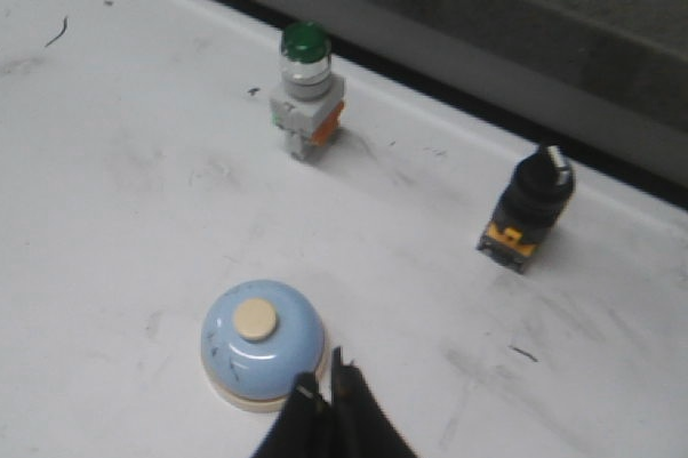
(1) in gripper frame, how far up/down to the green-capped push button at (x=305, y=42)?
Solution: up by 2.9 inches
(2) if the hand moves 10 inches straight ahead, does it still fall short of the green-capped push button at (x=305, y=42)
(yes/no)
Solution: no
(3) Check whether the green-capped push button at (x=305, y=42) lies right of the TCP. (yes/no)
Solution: no
